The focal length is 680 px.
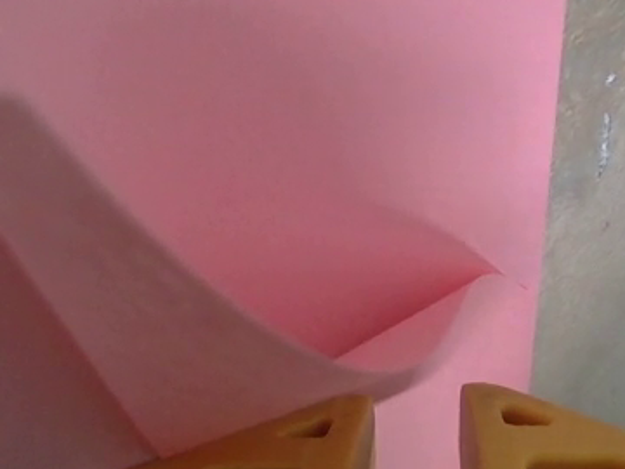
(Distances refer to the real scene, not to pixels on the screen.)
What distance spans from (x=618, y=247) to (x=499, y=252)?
0.139 ft

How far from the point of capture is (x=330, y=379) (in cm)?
8.7

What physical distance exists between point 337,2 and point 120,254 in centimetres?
3.2

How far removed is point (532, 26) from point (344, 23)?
0.03 meters

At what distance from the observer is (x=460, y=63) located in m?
0.08

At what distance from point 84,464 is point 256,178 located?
0.106 feet

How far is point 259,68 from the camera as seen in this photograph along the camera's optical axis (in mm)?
65

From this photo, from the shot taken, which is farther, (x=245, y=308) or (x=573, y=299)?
(x=573, y=299)

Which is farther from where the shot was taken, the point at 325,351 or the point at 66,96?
the point at 325,351

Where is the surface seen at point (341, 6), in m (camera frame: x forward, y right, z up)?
(0.067, 0.003, 0.023)

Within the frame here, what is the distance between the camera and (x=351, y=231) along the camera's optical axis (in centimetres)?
8.1

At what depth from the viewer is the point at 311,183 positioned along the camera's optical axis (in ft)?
0.24

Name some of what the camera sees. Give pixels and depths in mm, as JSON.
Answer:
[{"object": "paper", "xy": [290, 103], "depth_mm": 68}]

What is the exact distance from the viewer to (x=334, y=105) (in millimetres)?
72

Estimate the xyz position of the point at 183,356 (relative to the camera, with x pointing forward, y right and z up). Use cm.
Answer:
(7.3, -1.3, -1.2)

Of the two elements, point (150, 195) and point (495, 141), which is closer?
point (150, 195)

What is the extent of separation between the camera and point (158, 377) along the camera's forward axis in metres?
0.07

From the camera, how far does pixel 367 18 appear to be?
69 mm
